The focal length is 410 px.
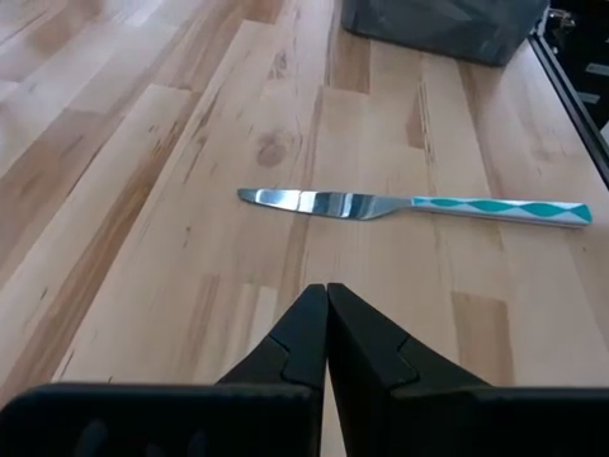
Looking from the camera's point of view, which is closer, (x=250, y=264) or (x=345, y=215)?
(x=250, y=264)

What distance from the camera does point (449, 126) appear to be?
34.0cm

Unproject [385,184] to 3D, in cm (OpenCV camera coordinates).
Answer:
(5.4, -3.0, 28.1)

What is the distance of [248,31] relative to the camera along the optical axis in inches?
15.89

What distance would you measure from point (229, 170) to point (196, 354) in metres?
0.127

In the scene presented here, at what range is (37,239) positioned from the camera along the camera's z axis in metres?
0.215

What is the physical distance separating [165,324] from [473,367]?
151 mm

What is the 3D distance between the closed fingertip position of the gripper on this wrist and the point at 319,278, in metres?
0.114

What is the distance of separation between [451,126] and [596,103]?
0.445 meters

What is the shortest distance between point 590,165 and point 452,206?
0.146 m

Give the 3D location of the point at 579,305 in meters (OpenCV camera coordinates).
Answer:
(0.156, 0.044, 0.236)

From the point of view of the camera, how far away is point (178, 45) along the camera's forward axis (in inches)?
14.52

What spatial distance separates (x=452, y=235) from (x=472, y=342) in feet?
0.235

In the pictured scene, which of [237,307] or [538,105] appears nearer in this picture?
[237,307]

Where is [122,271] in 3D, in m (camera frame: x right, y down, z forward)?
(-0.094, 0.022, 0.209)

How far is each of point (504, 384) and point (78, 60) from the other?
1.240 feet

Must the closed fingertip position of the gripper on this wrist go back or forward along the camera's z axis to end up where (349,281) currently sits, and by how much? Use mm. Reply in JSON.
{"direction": "forward", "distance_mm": 116}

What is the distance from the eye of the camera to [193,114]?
0.997 feet

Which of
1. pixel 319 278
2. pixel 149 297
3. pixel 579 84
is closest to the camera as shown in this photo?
pixel 149 297

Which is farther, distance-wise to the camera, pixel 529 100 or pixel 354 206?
pixel 529 100

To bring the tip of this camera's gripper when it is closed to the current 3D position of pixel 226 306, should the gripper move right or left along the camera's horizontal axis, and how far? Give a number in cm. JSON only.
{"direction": "left", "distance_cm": 4.6}

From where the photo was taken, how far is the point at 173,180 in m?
0.256

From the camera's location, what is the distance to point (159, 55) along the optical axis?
1.158 ft

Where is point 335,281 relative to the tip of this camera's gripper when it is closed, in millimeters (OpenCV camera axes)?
(10, 9, 115)

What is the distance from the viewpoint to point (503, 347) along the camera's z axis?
0.211 metres

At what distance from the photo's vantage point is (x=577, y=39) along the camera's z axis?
574 mm

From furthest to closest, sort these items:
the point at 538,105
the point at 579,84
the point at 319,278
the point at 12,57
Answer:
the point at 579,84 > the point at 538,105 > the point at 12,57 > the point at 319,278
